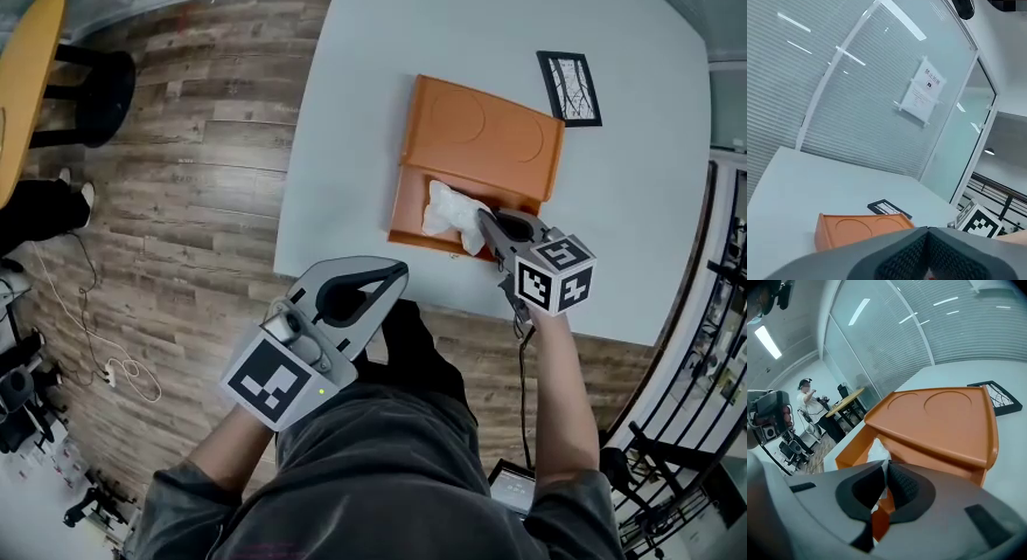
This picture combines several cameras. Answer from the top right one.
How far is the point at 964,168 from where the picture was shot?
6.264 feet

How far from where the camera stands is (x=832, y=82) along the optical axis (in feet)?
2.82

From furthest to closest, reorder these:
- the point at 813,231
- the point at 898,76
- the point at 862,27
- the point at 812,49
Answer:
the point at 898,76 → the point at 862,27 → the point at 812,49 → the point at 813,231

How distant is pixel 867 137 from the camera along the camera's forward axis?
105.3 centimetres

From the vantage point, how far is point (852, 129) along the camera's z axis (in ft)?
3.25

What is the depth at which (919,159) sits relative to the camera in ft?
4.38

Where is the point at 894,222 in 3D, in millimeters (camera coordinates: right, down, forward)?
(12, 235, 377)

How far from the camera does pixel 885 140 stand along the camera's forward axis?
1.12 m

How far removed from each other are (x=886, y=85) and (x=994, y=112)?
1.89 meters

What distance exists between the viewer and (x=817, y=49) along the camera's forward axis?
767mm

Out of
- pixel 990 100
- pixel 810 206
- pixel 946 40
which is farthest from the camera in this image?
pixel 990 100

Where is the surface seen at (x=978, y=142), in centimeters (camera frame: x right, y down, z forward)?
(137.5, 2.5, 186.5)

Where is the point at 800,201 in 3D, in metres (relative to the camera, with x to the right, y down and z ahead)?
(-0.279, 0.182, 0.421)

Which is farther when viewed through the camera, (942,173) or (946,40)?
(942,173)

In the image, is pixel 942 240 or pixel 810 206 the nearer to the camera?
pixel 942 240

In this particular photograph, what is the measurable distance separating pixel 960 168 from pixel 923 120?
1.12 metres

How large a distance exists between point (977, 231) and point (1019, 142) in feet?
19.25

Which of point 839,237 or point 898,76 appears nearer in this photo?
point 839,237

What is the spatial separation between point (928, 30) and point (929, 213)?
1.35m

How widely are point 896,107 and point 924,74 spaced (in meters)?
0.37

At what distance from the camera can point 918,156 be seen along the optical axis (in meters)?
1.32

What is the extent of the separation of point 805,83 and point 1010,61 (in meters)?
2.90

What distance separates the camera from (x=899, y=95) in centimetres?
107.9
